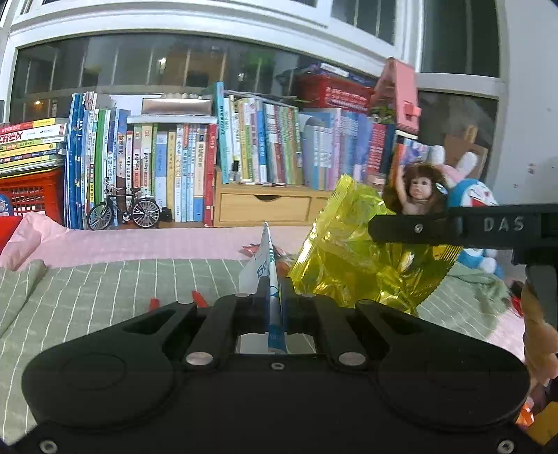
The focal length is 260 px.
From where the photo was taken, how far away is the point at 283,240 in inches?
22.76

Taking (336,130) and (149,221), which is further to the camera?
(336,130)

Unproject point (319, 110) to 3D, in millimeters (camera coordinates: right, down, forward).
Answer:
(120, -306, 678)

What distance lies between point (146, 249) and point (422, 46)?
1.194 m

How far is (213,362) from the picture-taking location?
5.7cm

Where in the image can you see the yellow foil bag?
(352,255)

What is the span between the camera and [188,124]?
1.749 feet

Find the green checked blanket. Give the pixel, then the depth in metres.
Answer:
(87, 286), 0.308 metres

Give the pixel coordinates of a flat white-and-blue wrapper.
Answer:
(267, 258)

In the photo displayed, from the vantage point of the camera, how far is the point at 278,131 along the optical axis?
0.657 meters

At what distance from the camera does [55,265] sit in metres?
0.325

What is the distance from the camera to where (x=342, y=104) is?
684mm

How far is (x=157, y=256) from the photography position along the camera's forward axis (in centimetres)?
43.5

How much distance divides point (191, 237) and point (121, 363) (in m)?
0.502

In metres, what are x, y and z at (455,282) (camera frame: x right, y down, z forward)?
(0.405, 0.140, 0.477)

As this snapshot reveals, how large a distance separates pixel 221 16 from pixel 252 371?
32.62 inches

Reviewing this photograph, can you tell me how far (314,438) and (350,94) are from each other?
79.4 cm

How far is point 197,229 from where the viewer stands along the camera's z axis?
57.5 cm

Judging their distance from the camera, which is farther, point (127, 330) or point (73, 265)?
point (73, 265)

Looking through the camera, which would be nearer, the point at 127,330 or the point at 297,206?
the point at 127,330
